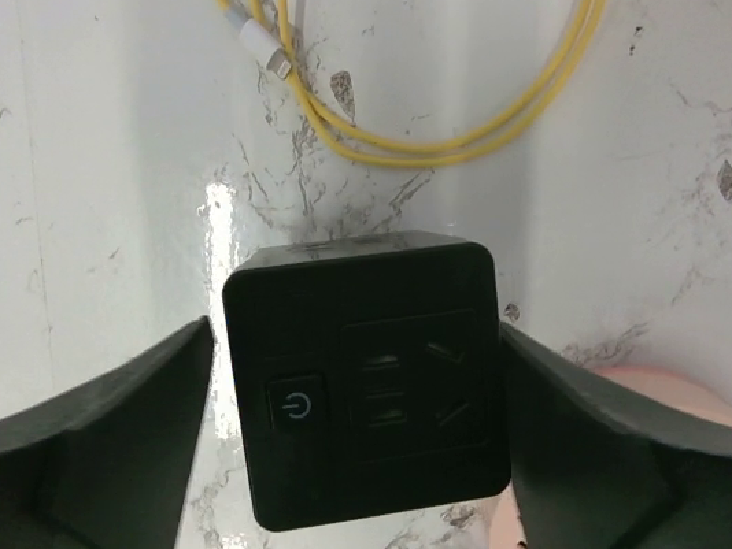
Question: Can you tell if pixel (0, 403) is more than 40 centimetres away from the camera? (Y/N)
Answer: N.

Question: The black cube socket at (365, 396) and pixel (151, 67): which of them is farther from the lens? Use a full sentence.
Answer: Of the pair the black cube socket at (365, 396) and pixel (151, 67), the one farther out is pixel (151, 67).

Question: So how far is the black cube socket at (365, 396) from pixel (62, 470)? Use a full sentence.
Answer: From the black cube socket at (365, 396) to pixel (62, 470) it is 6.1 centimetres.

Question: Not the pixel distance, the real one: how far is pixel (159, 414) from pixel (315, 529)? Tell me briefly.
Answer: Pixel (159, 414) and pixel (315, 529) sit about 13.2 centimetres from each other.

